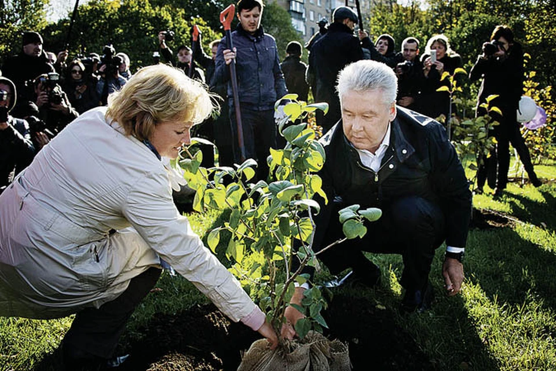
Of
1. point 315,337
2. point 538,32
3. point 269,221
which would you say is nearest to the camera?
point 269,221

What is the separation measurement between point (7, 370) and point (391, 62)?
212 inches

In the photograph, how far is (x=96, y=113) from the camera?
190 cm

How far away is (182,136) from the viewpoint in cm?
188

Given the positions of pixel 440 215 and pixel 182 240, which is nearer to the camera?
pixel 182 240

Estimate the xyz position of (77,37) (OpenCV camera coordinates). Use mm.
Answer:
(-7240, -5354, 16609)

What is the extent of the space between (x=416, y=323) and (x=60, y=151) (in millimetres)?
1942

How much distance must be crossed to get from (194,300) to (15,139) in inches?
88.5

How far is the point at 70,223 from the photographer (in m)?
1.79

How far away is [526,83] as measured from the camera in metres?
7.36

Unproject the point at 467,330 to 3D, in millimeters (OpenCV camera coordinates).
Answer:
(997, 760, 2414)

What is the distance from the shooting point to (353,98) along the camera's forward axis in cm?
215

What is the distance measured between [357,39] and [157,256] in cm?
346

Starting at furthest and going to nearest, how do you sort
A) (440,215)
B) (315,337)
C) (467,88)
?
(467,88)
(440,215)
(315,337)

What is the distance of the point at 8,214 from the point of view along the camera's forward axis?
1827 millimetres

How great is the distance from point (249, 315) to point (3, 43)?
16067 mm

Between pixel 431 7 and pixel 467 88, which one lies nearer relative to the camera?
pixel 467 88

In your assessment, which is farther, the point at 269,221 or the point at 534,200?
the point at 534,200

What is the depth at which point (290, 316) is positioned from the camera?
1992 mm

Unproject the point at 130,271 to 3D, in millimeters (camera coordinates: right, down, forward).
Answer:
(-647, 374, 2008)

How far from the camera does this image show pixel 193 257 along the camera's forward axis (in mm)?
1733

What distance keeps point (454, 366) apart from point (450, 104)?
315cm

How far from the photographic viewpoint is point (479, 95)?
5648 millimetres
